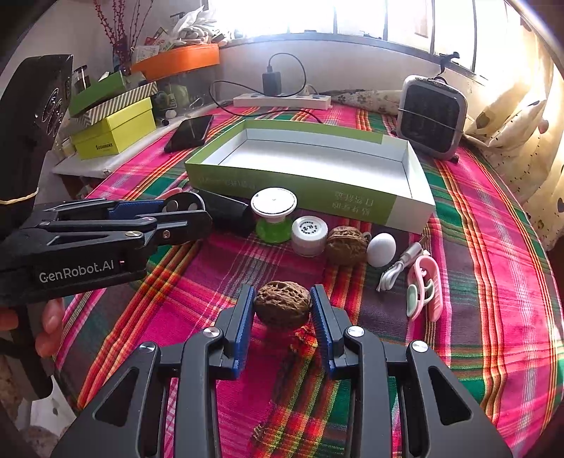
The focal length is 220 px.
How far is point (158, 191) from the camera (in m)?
0.237
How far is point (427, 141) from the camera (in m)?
0.271
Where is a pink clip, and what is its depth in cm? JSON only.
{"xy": [423, 263], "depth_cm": 13.2}
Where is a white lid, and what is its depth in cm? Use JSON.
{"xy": [271, 204], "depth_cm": 15.5}
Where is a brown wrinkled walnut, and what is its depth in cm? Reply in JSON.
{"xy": [282, 304], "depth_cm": 10.3}
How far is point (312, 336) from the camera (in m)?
0.119
